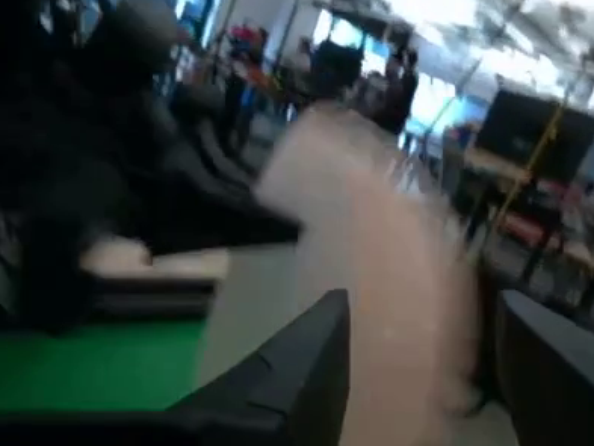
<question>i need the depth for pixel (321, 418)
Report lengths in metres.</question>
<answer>I'd estimate 0.078 metres.</answer>
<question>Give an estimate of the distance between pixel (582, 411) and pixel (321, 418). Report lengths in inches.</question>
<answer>It comes to 1.6 inches.</answer>
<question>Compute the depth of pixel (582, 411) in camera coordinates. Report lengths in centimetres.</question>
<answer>It's roughly 6.4 centimetres from the lens.</answer>
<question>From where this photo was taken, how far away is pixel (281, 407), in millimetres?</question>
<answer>About 61 millimetres from the camera.</answer>
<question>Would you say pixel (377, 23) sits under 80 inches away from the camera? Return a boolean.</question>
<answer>false</answer>
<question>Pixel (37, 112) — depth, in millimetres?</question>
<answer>Close to 228 millimetres.</answer>
